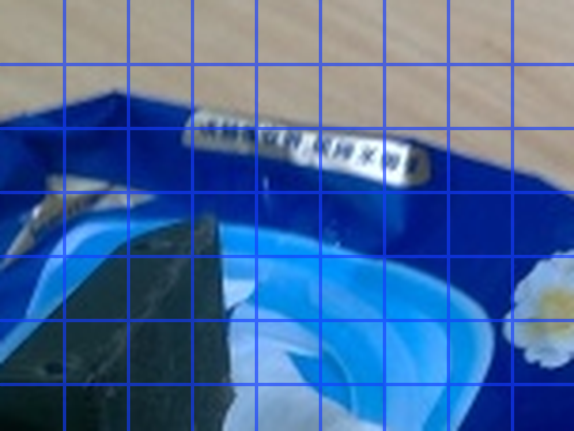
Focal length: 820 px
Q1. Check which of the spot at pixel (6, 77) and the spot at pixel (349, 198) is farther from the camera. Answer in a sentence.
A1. Seen from the camera, of the spot at pixel (6, 77) and the spot at pixel (349, 198) the further one is the spot at pixel (6, 77).

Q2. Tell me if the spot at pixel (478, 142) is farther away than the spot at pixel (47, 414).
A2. yes

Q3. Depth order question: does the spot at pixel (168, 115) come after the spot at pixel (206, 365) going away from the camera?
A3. yes

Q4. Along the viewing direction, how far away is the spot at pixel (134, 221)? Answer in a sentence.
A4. From the lens, the spot at pixel (134, 221) is about 22 cm away.

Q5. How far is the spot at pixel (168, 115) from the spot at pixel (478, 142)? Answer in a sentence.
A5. In the real scene, the spot at pixel (168, 115) and the spot at pixel (478, 142) are separated by 8 cm, point to point.

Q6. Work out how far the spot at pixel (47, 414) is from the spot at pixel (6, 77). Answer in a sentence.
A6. The direct distance between the spot at pixel (47, 414) and the spot at pixel (6, 77) works out to 23 cm.

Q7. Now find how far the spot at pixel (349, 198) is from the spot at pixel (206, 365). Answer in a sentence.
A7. The 3D distance between the spot at pixel (206, 365) and the spot at pixel (349, 198) comes to 12 cm.

